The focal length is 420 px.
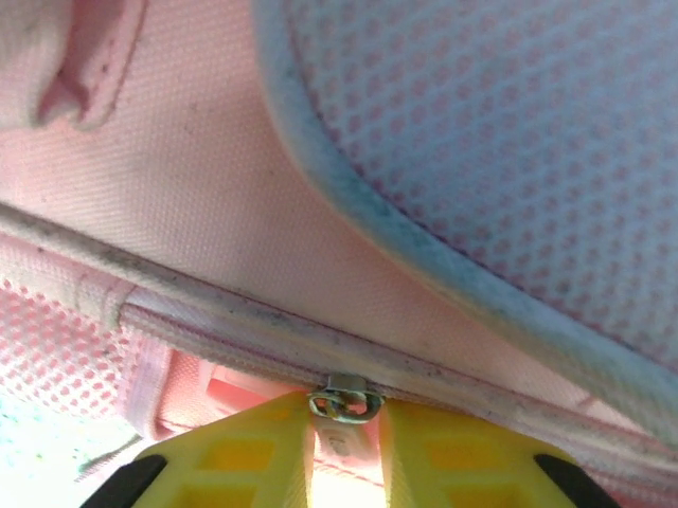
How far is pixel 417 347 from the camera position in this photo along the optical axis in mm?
74

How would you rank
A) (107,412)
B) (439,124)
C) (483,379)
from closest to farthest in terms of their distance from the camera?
(439,124) < (483,379) < (107,412)

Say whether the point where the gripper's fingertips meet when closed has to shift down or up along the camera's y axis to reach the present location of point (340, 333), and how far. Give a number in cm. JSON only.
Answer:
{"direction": "up", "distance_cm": 2.1}

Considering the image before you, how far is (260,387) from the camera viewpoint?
0.284 feet

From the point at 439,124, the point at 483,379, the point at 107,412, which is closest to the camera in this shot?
the point at 439,124

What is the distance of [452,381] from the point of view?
0.241 ft

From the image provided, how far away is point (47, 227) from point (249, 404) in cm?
5.2

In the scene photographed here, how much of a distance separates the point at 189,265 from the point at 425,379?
4.6 centimetres

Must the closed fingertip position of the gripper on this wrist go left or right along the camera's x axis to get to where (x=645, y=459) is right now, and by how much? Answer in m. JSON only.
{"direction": "right", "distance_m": 0.051}

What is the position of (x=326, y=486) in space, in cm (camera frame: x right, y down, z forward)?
(-0.3, 5.7, 10.3)

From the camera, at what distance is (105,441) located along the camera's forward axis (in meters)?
0.115

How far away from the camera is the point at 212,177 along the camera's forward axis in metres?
0.063

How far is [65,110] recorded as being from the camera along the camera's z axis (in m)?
0.059

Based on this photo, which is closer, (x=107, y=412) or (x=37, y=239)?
(x=37, y=239)

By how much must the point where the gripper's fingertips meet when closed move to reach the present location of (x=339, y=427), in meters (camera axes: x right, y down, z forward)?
(-0.002, 0.001, -0.006)

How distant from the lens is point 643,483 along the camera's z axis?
0.074m

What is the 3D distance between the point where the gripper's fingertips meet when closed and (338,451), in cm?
0.9

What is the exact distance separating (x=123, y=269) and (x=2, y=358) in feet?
0.137

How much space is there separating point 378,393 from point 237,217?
0.041 m

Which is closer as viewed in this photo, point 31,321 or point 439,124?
point 439,124

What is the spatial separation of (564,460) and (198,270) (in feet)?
0.212

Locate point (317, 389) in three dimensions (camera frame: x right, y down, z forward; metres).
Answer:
(-0.004, 0.025, 0.080)

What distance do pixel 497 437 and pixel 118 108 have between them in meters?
0.078

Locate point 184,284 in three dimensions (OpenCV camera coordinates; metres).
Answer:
(-0.027, 0.005, 0.073)

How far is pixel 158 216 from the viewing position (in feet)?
0.216

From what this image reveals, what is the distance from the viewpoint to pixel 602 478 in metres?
0.074

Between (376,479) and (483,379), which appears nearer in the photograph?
(483,379)
